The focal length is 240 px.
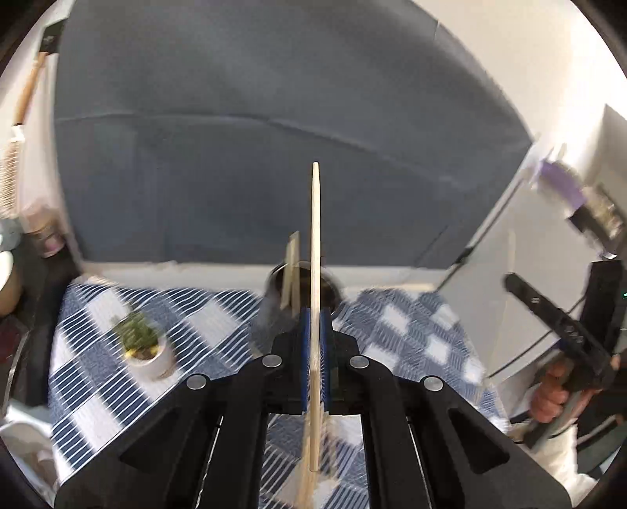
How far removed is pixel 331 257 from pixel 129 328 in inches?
17.71

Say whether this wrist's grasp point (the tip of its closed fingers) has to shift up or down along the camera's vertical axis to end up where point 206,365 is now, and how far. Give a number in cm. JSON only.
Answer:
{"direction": "down", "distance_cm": 14.1}

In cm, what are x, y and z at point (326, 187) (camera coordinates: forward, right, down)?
(42.3, 2.5, -12.2)

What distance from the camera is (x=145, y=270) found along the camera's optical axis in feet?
1.381

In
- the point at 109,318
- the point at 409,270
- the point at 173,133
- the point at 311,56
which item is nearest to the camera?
the point at 311,56

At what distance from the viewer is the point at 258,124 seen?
11.93 inches

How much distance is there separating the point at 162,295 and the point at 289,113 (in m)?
0.378

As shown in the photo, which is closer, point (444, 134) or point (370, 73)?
point (370, 73)

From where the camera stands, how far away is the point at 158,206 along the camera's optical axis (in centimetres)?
34.0

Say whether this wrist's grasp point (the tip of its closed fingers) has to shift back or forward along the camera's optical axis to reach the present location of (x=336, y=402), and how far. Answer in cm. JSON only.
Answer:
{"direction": "back", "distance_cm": 6.4}

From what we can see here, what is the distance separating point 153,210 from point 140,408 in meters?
0.320

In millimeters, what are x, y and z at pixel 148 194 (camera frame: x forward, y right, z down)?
(319, -267, -99)

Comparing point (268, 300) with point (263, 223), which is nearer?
point (268, 300)

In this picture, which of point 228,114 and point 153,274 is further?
point 153,274

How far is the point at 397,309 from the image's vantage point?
0.580 m

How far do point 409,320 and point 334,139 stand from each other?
463 mm

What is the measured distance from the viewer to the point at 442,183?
49.8 centimetres

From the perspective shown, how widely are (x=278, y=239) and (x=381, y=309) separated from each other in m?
0.297

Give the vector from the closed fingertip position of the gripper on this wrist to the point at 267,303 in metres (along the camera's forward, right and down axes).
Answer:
(0.184, -0.060, 0.030)

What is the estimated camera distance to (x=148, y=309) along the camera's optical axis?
1.143 ft

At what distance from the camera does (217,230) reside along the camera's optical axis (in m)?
0.418

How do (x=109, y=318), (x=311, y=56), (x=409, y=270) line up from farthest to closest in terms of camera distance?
(x=409, y=270), (x=109, y=318), (x=311, y=56)

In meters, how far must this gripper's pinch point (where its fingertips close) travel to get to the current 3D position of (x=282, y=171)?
0.300

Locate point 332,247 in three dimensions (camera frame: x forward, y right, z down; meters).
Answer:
(0.547, 0.044, -0.019)

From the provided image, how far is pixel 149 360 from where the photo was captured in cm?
23.8

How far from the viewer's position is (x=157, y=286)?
392mm

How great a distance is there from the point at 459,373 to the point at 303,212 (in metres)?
0.560
